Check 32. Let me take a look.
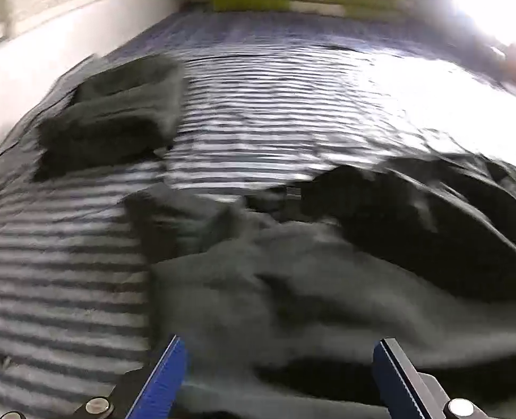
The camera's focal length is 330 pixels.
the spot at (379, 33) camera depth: 99.1 cm
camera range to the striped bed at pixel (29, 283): 27.4 cm
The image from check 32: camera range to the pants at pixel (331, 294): 21.0 cm
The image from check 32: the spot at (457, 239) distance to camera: 25.5 cm
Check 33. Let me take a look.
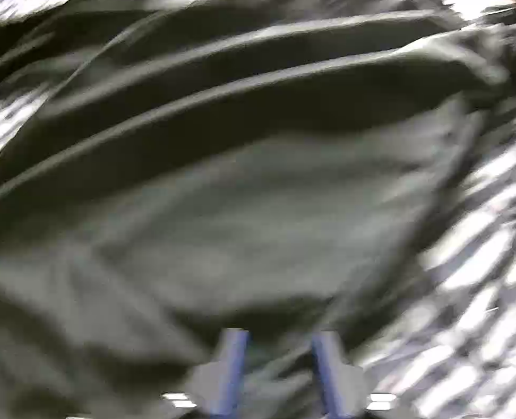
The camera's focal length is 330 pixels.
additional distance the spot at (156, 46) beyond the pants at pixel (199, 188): 5.0 cm
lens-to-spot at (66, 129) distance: 20.4 cm
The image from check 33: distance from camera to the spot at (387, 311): 15.4 cm
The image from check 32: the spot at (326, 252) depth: 23.2 cm
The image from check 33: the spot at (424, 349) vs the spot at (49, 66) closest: the spot at (424, 349)
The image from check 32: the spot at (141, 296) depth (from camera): 26.3 cm
